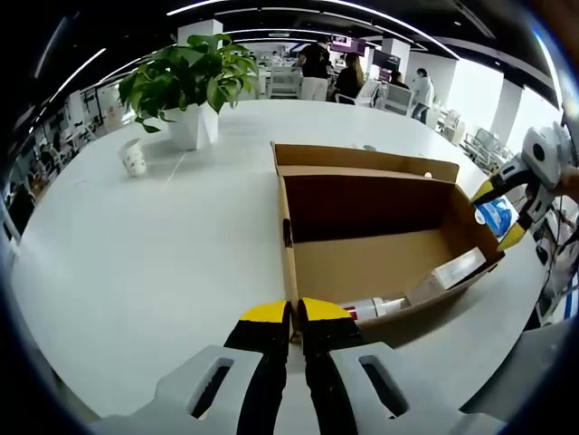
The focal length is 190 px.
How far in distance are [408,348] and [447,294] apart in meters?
0.090

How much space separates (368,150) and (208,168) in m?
0.339

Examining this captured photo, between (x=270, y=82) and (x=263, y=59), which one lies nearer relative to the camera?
(x=270, y=82)

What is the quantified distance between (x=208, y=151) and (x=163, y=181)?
0.463 ft

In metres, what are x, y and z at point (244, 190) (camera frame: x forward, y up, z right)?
(0.322, 0.044, -0.090)

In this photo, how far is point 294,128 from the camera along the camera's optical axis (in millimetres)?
544

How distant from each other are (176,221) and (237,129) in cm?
39.1

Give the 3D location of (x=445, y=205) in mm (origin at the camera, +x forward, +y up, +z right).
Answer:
(251, 19, 255)

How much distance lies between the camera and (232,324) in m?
0.169

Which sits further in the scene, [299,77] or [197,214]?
[299,77]

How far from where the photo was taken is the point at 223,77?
34.5 centimetres

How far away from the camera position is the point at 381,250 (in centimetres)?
24.3

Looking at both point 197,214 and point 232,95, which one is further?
point 232,95

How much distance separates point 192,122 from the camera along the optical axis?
1.196ft

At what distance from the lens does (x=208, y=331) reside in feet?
0.523

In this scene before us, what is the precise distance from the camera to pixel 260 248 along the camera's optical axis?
0.792 feet

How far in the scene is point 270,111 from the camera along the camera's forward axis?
0.675 m

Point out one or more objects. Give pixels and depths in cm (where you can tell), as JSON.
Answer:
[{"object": "white table", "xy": [136, 272]}, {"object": "open cardboard shoe box", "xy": [380, 263], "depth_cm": 22.9}, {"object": "potted plant", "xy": [190, 77], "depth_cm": 26.8}, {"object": "small white cup", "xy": [133, 159]}]
